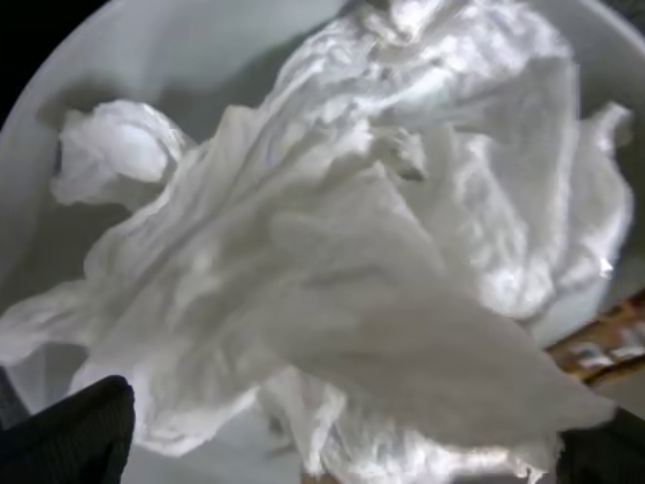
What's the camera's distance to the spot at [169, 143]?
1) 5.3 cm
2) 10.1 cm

2) 10.1 cm

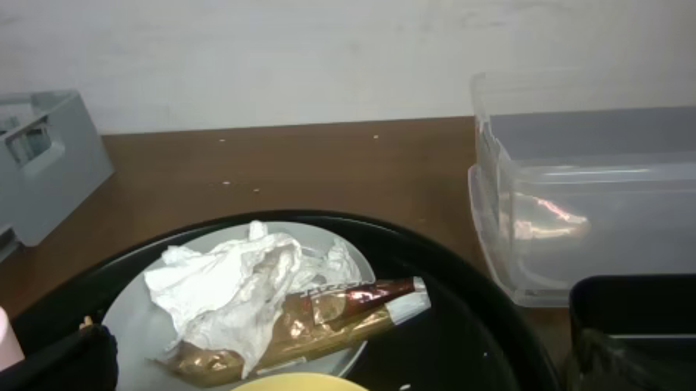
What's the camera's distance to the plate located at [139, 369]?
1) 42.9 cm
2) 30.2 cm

2) 30.2 cm

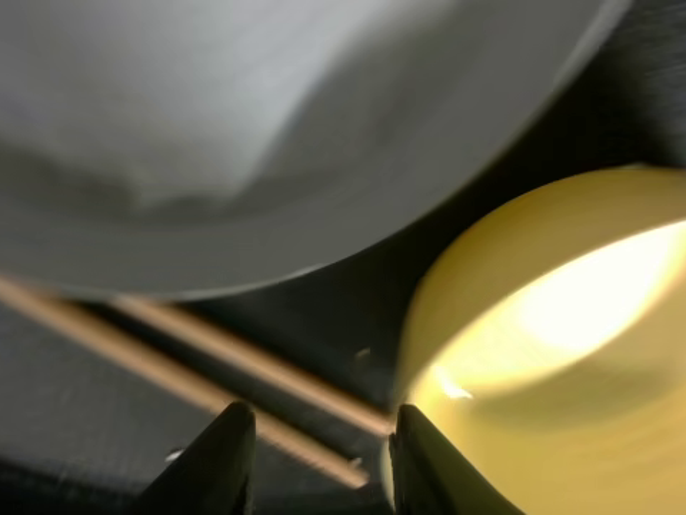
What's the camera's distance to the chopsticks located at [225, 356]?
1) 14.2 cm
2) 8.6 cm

1) 14.2 cm

